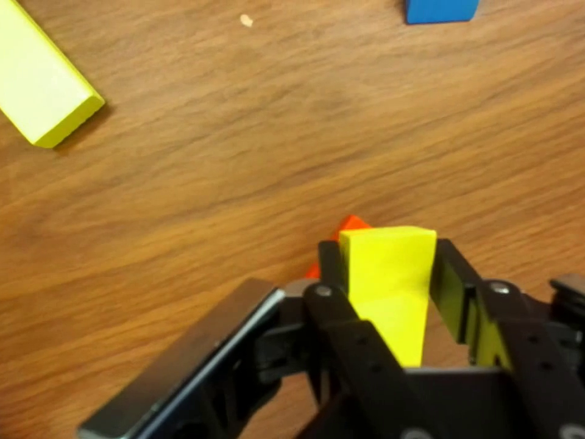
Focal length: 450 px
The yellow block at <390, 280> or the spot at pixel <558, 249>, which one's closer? the yellow block at <390, 280>
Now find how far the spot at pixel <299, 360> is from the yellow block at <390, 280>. 49 mm
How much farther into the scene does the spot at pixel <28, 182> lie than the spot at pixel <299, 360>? 63 mm
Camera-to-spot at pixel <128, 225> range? 185 mm
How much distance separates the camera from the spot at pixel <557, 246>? 187 mm
